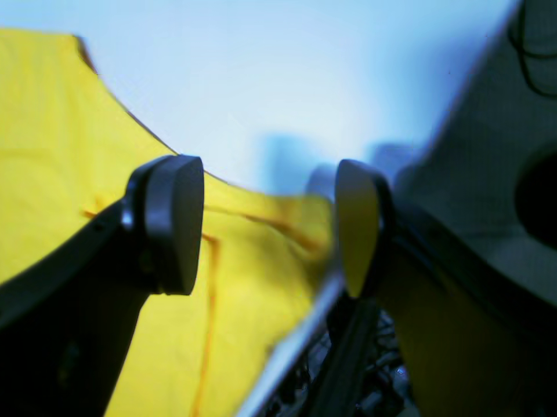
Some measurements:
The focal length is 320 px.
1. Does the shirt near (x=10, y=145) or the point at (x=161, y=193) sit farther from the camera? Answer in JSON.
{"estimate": "shirt near (x=10, y=145)"}
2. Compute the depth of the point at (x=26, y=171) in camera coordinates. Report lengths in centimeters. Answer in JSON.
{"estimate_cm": 24.1}
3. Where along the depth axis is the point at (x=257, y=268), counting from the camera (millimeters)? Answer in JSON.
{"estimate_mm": 171}
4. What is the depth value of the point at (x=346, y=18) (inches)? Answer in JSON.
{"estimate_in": 5.4}
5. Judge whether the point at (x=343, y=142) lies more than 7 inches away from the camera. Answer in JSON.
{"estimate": false}
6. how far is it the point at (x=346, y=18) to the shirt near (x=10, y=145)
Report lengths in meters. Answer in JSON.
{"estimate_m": 0.269}
